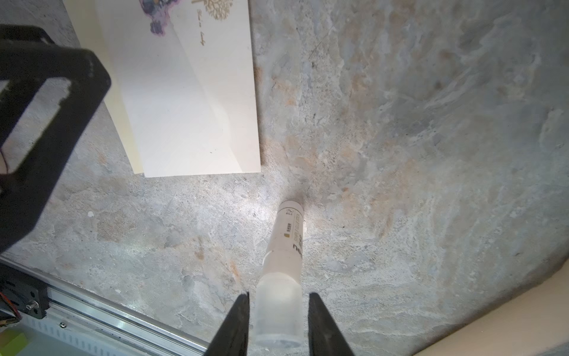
Which side of the metal rail at x=92, y=310, right or left from the camera's view, is nearer to the white glue stick at x=285, y=246 for a hand to reach in?
right
Suppose you stand behind the camera facing the same way. Which shoulder, left or right, is the metal rail at x=92, y=310 closer to?
left
When painting this scene from back to front, would the white glue stick at x=285, y=246 be painted after the metal rail at x=92, y=310?
yes
Which would a lidar pulse from the camera bounce back from sooner: the white glue stick at x=285, y=246 or the metal rail at x=92, y=310?
the white glue stick
